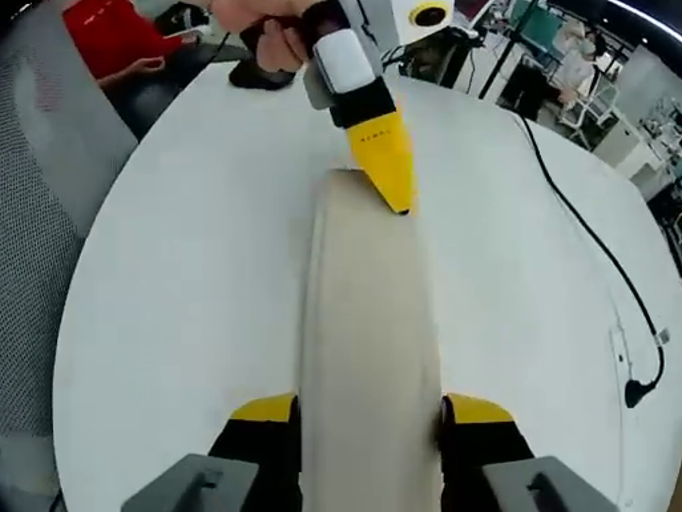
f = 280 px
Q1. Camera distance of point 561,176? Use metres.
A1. 0.350 m

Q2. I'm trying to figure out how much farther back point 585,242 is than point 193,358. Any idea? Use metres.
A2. 0.117 m

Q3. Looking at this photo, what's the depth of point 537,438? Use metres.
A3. 0.150 m

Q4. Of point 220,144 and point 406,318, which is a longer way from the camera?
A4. point 220,144

